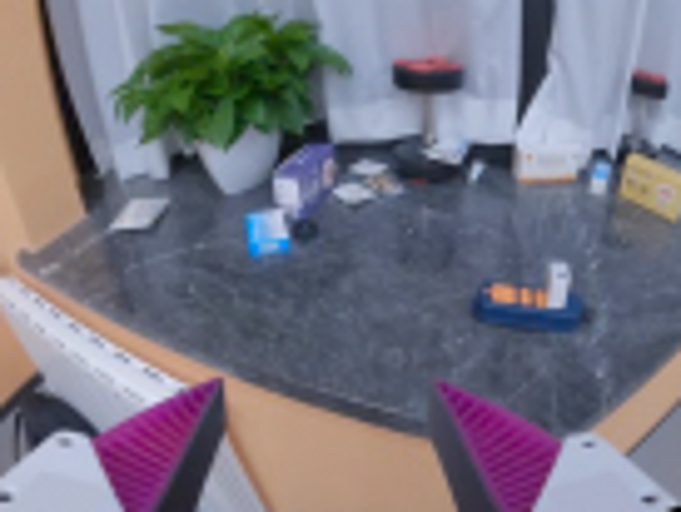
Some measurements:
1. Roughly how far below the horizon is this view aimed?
37°.
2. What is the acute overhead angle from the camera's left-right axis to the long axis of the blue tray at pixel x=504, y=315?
18°.
